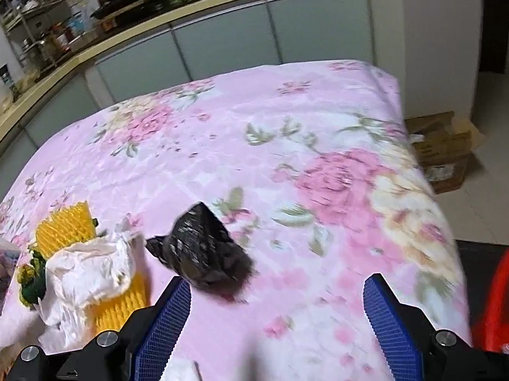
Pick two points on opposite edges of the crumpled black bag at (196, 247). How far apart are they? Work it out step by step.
True span ≈ 6.1 cm
Edge pixels: (173, 224), (239, 290)
Apparent span = √((239 − 173)² + (290 − 224)²) = 93 px
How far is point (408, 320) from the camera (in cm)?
8.3
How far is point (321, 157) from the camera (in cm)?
25.0
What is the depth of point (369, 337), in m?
0.144
